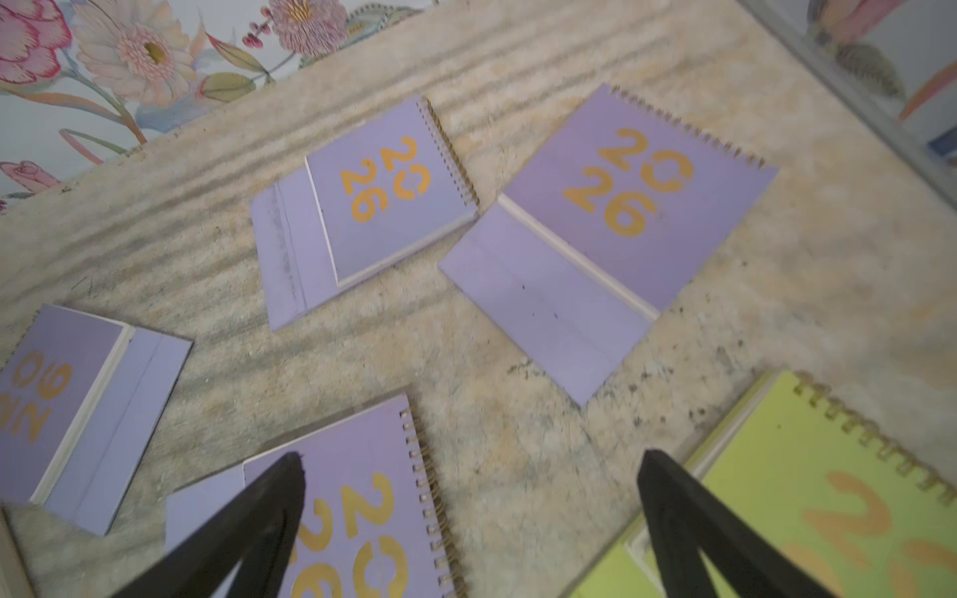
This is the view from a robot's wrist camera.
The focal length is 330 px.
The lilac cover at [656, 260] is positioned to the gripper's right.
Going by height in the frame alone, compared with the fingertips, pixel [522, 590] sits lower.
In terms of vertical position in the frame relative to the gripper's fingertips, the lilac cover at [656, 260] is further up.
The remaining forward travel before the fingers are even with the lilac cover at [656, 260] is 160 millimeters.
